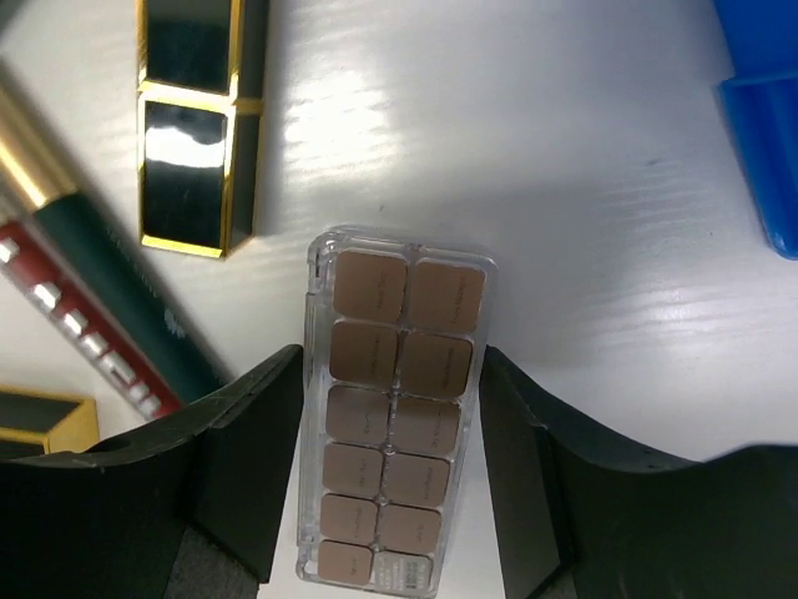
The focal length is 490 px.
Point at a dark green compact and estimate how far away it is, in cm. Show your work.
Position in the image: (201, 49)
Opposite edges: (139, 129), (259, 129)
Apparent size = 259 - 139 = 120 px
Physical size: about 2.7 cm
Depth = focal length * physical size / apparent size = 490 * 2.7 / 120 = 11.0 cm
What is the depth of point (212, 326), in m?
0.15
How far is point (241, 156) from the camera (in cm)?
11.9
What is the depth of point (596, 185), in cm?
13.4
